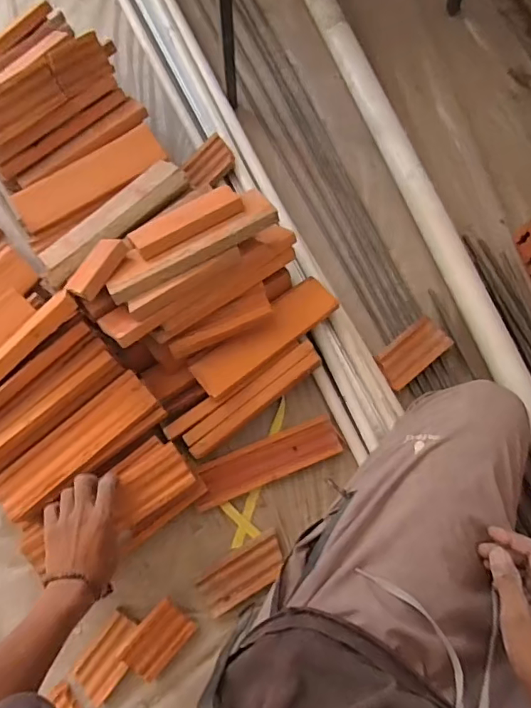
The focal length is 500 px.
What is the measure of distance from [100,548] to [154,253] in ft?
1.173

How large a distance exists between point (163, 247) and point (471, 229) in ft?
1.705

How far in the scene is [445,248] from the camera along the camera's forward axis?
79.5 centimetres

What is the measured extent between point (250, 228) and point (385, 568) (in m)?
0.415

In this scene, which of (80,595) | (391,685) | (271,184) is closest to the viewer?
(391,685)

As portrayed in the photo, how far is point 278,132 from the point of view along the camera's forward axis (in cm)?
88.7

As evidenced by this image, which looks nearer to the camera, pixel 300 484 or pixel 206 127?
pixel 300 484

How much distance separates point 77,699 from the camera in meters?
0.672

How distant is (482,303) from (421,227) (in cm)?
16.0

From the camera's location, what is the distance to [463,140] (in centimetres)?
88.5

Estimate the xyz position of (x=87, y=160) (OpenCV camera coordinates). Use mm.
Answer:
(-268, -290, 752)

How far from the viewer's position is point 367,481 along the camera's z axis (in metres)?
0.551

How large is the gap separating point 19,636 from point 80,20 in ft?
3.373

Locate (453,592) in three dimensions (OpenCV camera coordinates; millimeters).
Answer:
(175, 222, 468)

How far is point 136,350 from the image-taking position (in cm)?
72.5

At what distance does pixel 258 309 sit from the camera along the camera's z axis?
69.3 cm

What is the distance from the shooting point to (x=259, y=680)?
0.413 m

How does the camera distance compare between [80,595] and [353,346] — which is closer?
[80,595]

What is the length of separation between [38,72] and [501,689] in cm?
94.6

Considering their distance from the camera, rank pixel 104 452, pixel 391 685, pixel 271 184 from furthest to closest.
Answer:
pixel 271 184, pixel 104 452, pixel 391 685

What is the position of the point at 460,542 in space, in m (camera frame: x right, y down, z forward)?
(0.196, 0.189, 0.503)

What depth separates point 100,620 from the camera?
0.700 metres

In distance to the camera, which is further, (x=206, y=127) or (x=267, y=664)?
(x=206, y=127)
